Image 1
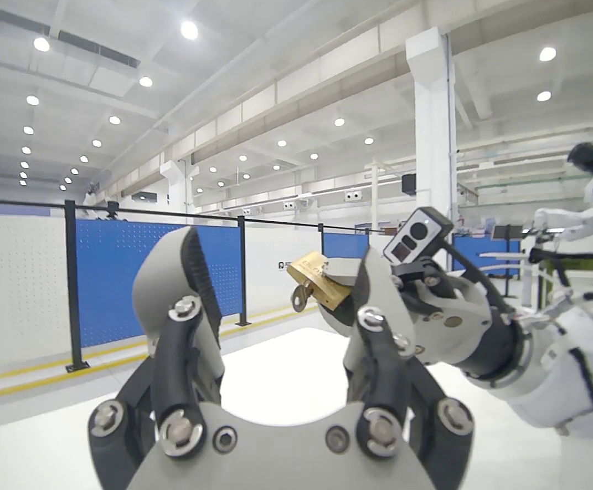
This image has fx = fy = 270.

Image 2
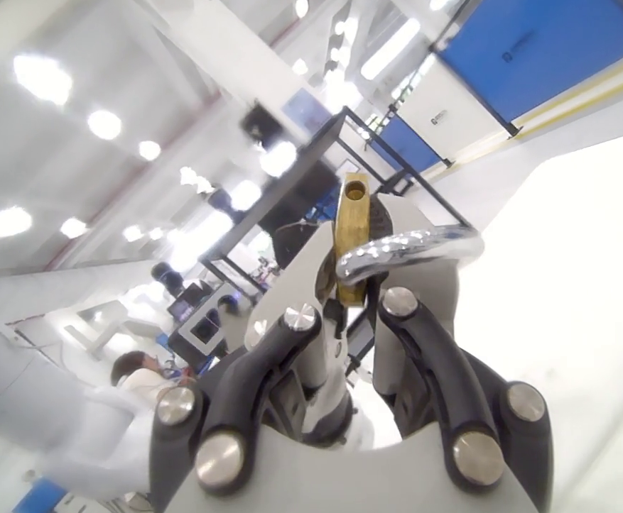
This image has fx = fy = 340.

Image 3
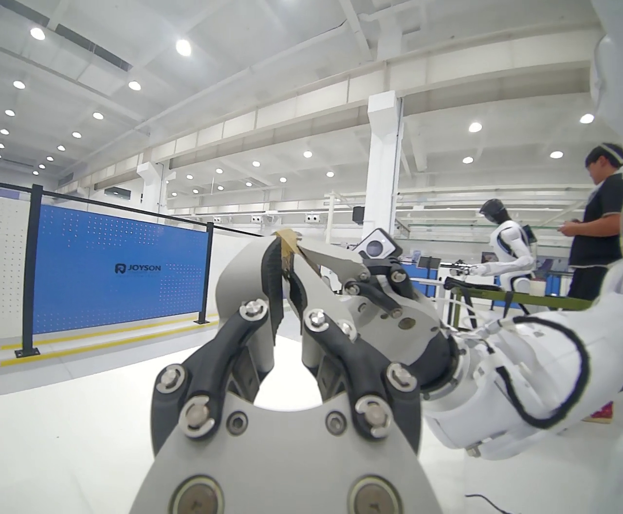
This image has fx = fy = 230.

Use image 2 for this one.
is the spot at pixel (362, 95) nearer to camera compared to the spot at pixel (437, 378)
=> No
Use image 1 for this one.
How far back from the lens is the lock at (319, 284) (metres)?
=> ~0.19 metres
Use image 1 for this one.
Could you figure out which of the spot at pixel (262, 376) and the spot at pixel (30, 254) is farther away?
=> The spot at pixel (30, 254)
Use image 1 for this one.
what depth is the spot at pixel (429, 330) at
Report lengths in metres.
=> ~0.19 metres
